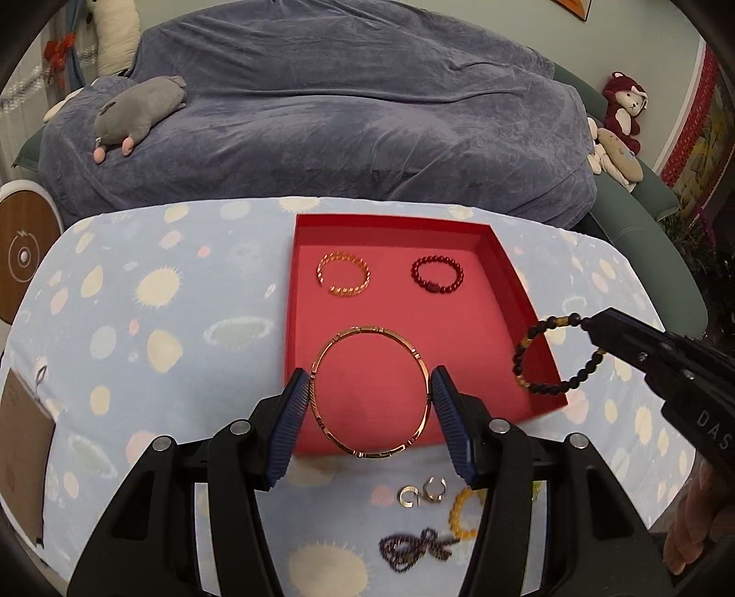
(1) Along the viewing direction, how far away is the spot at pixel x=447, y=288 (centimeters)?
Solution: 31.8 cm
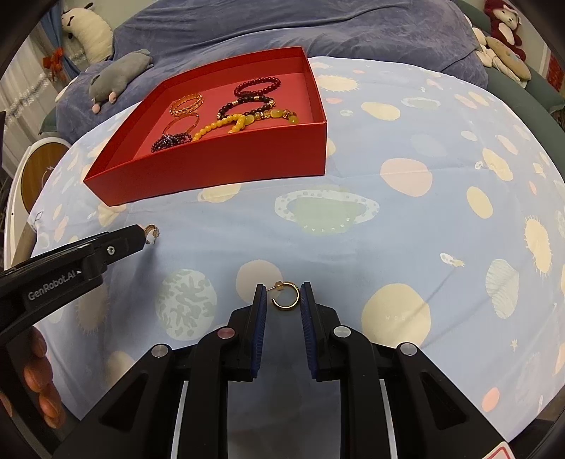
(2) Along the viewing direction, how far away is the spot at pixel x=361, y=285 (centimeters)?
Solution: 12.4 cm
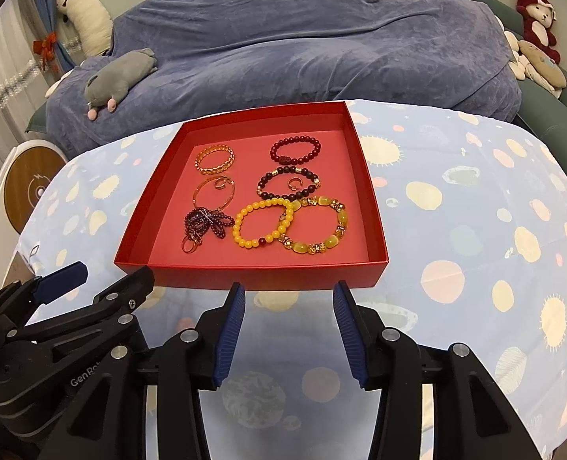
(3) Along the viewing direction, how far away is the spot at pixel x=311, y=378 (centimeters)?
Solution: 16.6 cm
